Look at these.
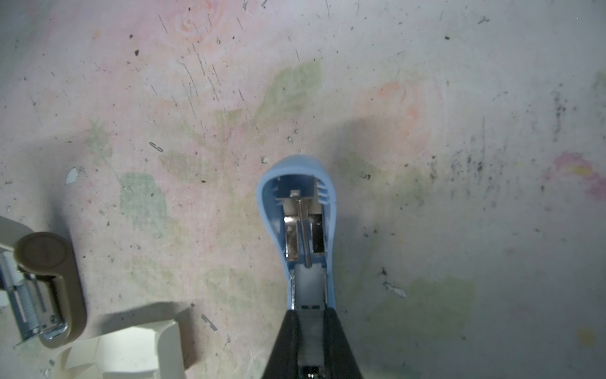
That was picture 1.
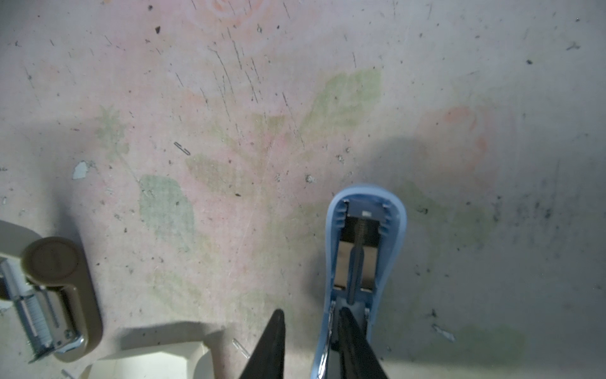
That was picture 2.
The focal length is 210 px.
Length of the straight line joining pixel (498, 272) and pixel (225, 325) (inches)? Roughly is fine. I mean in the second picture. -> 6
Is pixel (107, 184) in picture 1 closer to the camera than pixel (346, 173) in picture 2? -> nope
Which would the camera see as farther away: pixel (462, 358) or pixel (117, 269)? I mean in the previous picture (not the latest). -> pixel (117, 269)
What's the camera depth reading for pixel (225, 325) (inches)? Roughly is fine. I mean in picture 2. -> 5
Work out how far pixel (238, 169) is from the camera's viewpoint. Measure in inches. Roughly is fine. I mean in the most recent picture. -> 5
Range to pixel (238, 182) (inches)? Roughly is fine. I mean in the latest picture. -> 5
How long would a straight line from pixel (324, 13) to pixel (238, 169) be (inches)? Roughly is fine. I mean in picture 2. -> 4
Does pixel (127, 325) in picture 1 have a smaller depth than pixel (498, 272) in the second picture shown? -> nope
